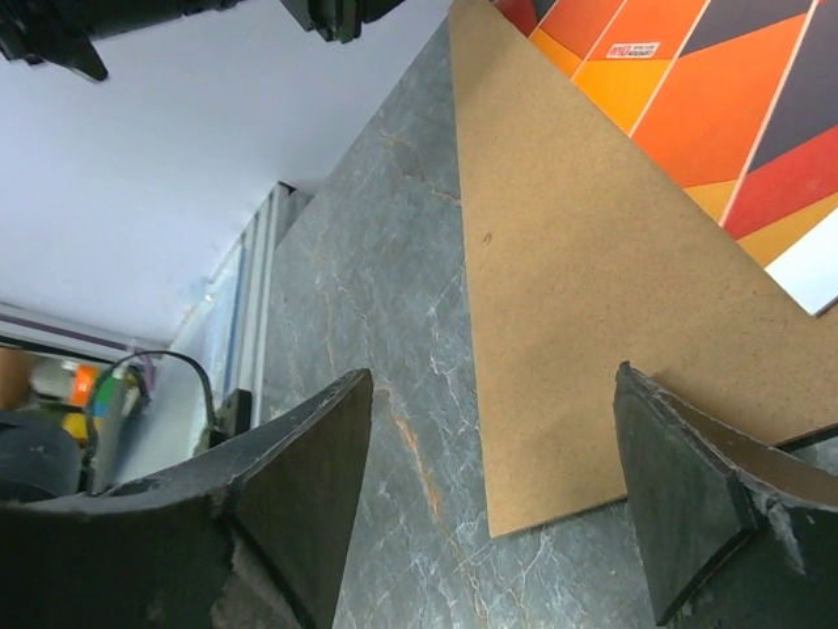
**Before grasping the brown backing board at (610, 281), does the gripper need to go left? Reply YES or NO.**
NO

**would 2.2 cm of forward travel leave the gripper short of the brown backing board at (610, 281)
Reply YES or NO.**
YES

